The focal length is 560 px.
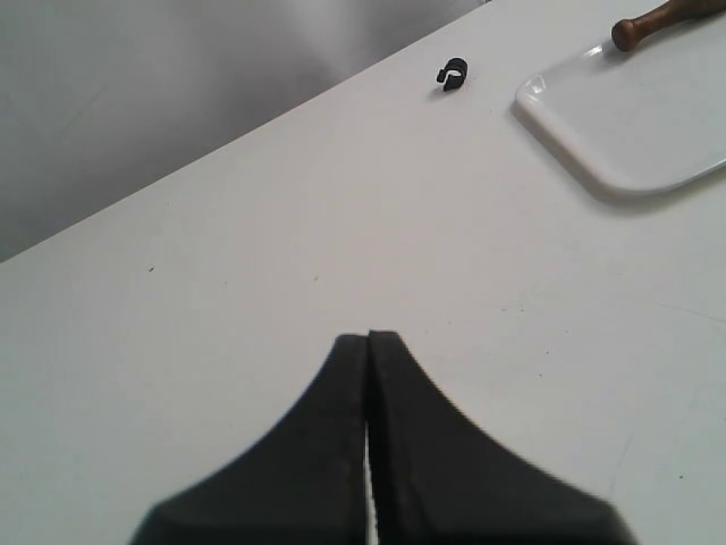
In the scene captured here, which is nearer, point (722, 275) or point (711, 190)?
point (722, 275)

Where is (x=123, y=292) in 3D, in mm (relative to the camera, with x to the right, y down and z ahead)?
(-213, 40, 503)

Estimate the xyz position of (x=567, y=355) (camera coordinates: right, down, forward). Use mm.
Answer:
(103, 54, 279)

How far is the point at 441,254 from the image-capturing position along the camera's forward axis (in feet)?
1.214

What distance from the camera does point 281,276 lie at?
42.6 cm

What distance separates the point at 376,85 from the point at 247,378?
0.350 meters

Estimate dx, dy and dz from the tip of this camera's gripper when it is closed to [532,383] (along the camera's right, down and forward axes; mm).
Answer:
(83, 35, 157)

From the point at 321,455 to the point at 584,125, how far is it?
1.243 ft

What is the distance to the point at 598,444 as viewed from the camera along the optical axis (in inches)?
9.56

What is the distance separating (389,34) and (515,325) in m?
0.471

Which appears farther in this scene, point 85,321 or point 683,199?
point 85,321

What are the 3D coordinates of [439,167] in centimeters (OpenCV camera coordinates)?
(6.2, -6.3, 44.0)

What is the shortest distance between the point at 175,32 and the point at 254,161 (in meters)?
0.174

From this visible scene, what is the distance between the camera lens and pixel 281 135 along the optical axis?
0.591 m

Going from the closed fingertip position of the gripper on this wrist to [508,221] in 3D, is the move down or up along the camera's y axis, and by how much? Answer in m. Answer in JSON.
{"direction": "up", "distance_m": 0.048}

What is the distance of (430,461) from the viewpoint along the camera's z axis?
0.223ft

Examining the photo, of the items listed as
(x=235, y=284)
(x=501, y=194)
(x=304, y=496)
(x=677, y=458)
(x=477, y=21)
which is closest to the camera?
(x=304, y=496)

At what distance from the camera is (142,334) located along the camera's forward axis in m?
0.449

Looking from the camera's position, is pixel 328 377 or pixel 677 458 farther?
pixel 677 458

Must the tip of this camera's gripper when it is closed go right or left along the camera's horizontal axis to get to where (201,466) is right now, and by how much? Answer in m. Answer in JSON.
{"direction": "left", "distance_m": 0.095}

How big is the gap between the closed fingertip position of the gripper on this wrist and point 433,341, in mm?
207

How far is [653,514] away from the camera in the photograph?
0.215m

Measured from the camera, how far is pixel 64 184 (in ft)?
2.174

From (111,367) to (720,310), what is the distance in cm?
40.5

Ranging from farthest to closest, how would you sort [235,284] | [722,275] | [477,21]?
[477,21] → [235,284] → [722,275]

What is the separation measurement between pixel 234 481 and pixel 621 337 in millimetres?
254

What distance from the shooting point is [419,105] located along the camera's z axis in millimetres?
523
